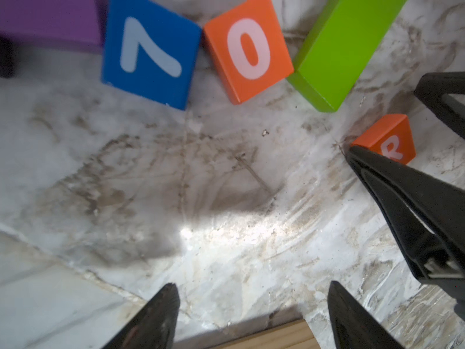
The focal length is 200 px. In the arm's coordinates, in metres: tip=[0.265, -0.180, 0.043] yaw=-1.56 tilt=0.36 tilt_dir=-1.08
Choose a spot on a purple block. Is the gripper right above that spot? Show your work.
Purple block: pixel (53, 23)
Where the gripper would land: (237, 250)
Error right in the picture ≈ -0.060 m
Error up in the picture ≈ 0.103 m
Picture right, in the arm's axes = (cos(yaw), sin(yaw)) = (cos(-1.56), sin(-1.56)) = (0.011, -1.000)
Picture up, in the arm's axes = (-sin(yaw), cos(yaw)) = (1.000, 0.011)
Move = error right · picture right + error up · picture up = -0.060 · (0.011, -1.000) + 0.103 · (1.000, 0.011) = (0.102, 0.061) m
Target = tip + move = (0.265, -0.180) + (0.102, 0.061) = (0.367, -0.119) m
Distance to move = √(0.102² + 0.061²) = 0.119 m
Lined up (within 0.02 m)? 0.119 ≥ 0.02, so no
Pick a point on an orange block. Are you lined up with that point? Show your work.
Orange block: pixel (245, 41)
Where the gripper would land: (237, 250)
Error right in the picture ≈ 0.002 m
Error up in the picture ≈ 0.103 m
Picture right, in the arm's axes = (cos(yaw), sin(yaw)) = (cos(-1.56), sin(-1.56)) = (0.011, -1.000)
Picture up, in the arm's axes = (-sin(yaw), cos(yaw)) = (1.000, 0.011)
Move = error right · picture right + error up · picture up = 0.002 · (0.011, -1.000) + 0.103 · (1.000, 0.011) = (0.103, -0.001) m
Target = tip + move = (0.265, -0.180) + (0.103, -0.001) = (0.368, -0.181) m
Distance to move = √(0.103² + (-0.001)²) = 0.103 m
Lined up (within 0.02 m)? 0.103 ≥ 0.02, so no
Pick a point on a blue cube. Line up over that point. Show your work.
Blue cube: pixel (152, 40)
Where the gripper would land: (237, 250)
Error right in the picture ≈ -0.032 m
Error up in the picture ≈ 0.100 m
Picture right, in the arm's axes = (cos(yaw), sin(yaw)) = (cos(-1.56), sin(-1.56)) = (0.011, -1.000)
Picture up, in the arm's axes = (-sin(yaw), cos(yaw)) = (1.000, 0.011)
Move = error right · picture right + error up · picture up = -0.032 · (0.011, -1.000) + 0.100 · (1.000, 0.011) = (0.100, 0.033) m
Target = tip + move = (0.265, -0.180) + (0.100, 0.033) = (0.365, -0.147) m
Distance to move = √(0.100² + 0.033²) = 0.105 m
Lined up before moving (within 0.02 m)? 0.105 ≥ 0.02, so no
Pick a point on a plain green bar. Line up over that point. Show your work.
Plain green bar: pixel (348, 32)
Where the gripper would land: (237, 250)
Error right in the picture ≈ 0.049 m
Error up in the picture ≈ 0.110 m
Picture right, in the arm's axes = (cos(yaw), sin(yaw)) = (cos(-1.56), sin(-1.56)) = (0.011, -1.000)
Picture up, in the arm's axes = (-sin(yaw), cos(yaw)) = (1.000, 0.011)
Move = error right · picture right + error up · picture up = 0.049 · (0.011, -1.000) + 0.110 · (1.000, 0.011) = (0.111, -0.048) m
Target = tip + move = (0.265, -0.180) + (0.111, -0.048) = (0.376, -0.228) m
Distance to move = √(0.111² + (-0.048)²) = 0.121 m
Lined up before moving (within 0.02 m)? 0.121 ≥ 0.02, so no
